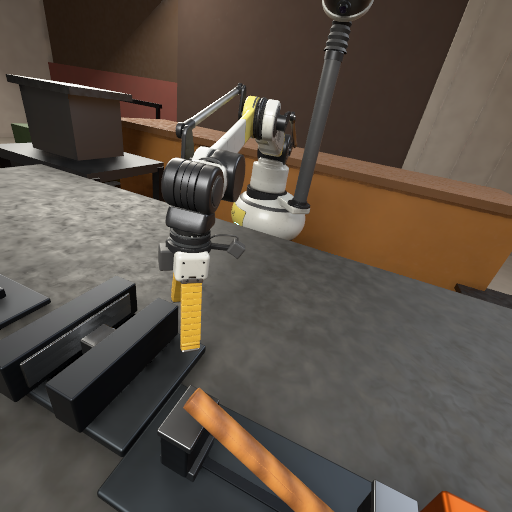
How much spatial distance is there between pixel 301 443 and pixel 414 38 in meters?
4.678

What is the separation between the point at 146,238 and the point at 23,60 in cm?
721.9

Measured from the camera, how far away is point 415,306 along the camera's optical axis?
2.498ft

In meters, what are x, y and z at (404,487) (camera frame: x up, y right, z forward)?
(-0.315, 0.202, 0.366)

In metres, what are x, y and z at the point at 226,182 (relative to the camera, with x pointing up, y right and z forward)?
(0.118, -0.047, 0.433)

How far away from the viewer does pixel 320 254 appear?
0.961 metres

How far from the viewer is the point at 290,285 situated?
2.483 ft

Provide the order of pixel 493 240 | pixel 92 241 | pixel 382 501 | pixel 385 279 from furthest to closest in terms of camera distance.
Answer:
pixel 493 240, pixel 385 279, pixel 92 241, pixel 382 501

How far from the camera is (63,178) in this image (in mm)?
1246

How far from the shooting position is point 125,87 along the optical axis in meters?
5.200

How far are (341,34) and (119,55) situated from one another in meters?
5.923

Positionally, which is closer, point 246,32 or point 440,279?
point 440,279

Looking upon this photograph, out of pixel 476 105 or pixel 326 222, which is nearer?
pixel 326 222

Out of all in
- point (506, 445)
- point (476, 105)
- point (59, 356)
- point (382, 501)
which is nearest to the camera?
point (382, 501)

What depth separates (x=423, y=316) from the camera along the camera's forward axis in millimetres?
725

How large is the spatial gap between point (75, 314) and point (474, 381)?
76.1 centimetres

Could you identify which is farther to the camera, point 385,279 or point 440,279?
point 440,279

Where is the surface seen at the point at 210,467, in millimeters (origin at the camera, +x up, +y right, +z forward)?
(-269, -58, 342)

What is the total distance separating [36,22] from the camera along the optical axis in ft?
17.442

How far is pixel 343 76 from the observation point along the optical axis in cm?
382.9

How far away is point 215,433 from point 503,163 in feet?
15.630

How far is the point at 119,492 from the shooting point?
0.311 metres

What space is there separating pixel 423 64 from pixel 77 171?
4.209m
